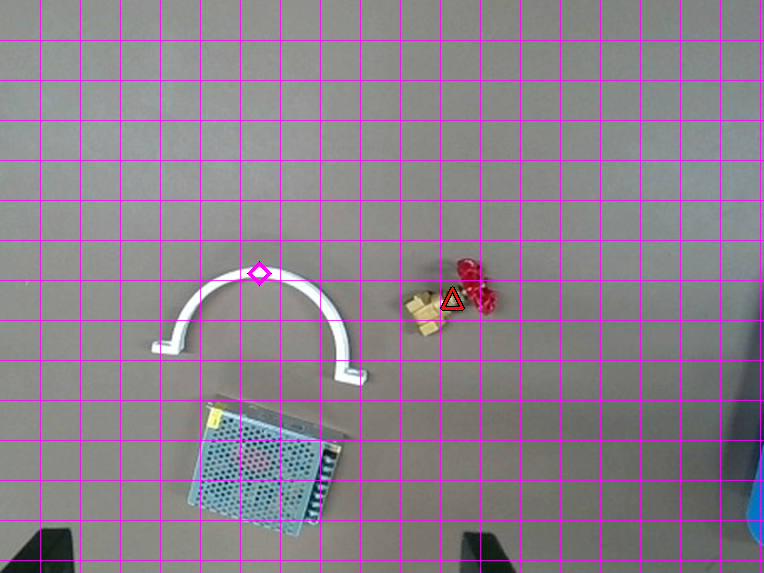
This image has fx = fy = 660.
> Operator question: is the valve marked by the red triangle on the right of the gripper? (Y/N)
Y
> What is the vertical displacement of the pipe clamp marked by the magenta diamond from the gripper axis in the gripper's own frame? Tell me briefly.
A correction of 67 mm up.
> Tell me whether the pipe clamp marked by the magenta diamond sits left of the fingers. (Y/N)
Y
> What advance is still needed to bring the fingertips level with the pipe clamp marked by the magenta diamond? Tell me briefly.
Approximately 434 mm.
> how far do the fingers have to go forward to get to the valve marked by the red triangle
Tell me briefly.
Roughly 414 mm ahead of the tips.
